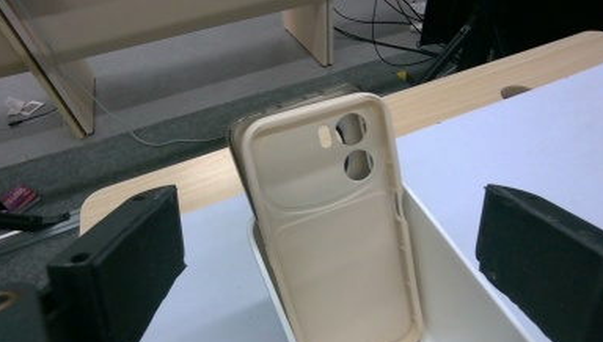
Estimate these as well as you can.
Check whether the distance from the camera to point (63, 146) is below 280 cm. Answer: yes
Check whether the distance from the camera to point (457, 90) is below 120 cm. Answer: yes
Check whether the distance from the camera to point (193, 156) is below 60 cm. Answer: no
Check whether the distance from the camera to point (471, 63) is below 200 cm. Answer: yes
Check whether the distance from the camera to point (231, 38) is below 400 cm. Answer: yes
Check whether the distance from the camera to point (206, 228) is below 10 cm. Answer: no
